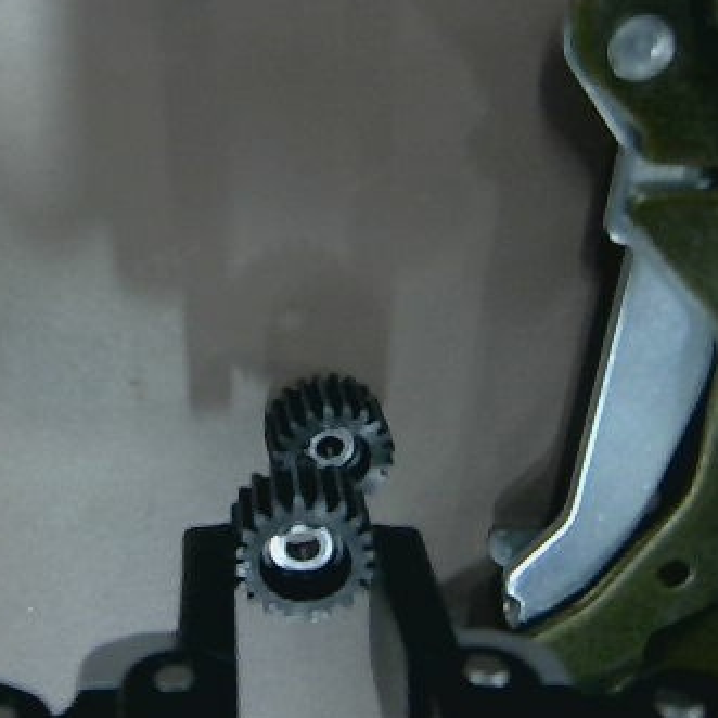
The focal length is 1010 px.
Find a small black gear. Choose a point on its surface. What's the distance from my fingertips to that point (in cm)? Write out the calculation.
Where the fingertips would meet: at (300, 590), depth ≈ 16.0 cm
Small black gear: at (306, 560), depth ≈ 15.0 cm
Ahead = object depth − fingertip depth = 15.0 − 16.0 = -1.0 cm
Right of the fingertips ≈ 0.0 cm
Down from the fingertips ≈ -0.8 cm
Total distance = √(ahead² + right² + down²) = √((-1.0)² + 0.0² + (-0.8)²) = 1.3 cm
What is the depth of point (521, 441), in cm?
18.7
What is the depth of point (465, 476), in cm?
18.9
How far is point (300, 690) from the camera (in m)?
0.11
